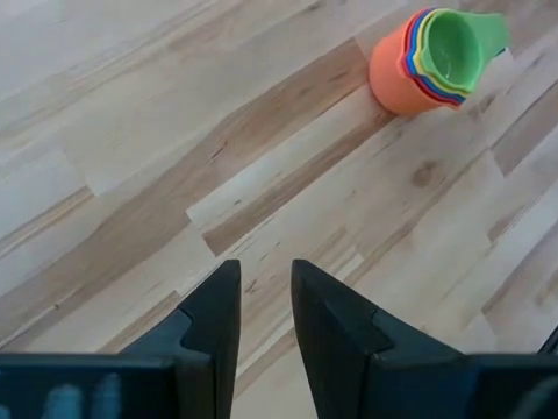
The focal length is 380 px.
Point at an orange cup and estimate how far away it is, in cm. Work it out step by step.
Position in the image: (398, 92)
Edge pixels: (387, 37), (413, 115)
Size in pixels = sqrt((413 - 387)**2 + (115 - 37)**2) = 82 px
True size ~ 7.3 cm
Distance from the camera = focal length * true size / size in pixels = 380 * 7.3 / 82 = 33.8 cm
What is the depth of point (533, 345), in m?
0.42
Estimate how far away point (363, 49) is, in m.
0.36
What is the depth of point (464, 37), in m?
0.31
